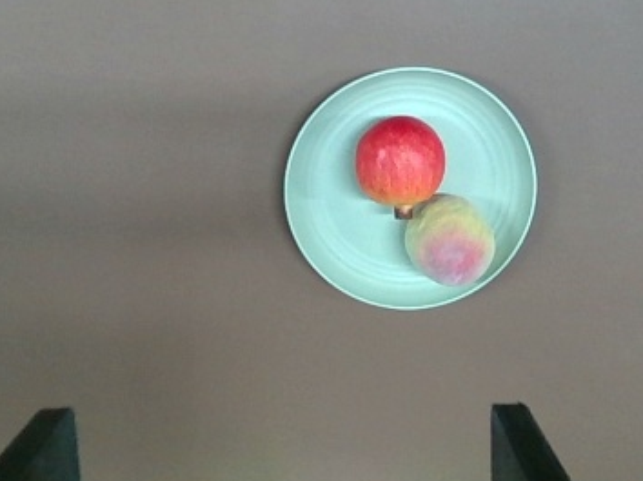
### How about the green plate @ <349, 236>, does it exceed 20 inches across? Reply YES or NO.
NO.

